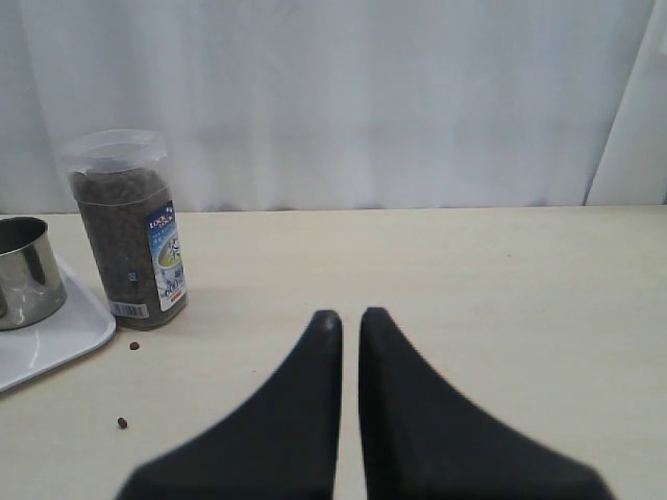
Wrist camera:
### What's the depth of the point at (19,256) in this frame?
462 millimetres

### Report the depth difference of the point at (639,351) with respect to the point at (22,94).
-218 millimetres

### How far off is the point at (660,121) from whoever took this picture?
653 millimetres

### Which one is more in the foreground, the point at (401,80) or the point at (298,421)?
The point at (298,421)

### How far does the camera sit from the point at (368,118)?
658 millimetres

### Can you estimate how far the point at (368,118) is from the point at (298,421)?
614 millimetres

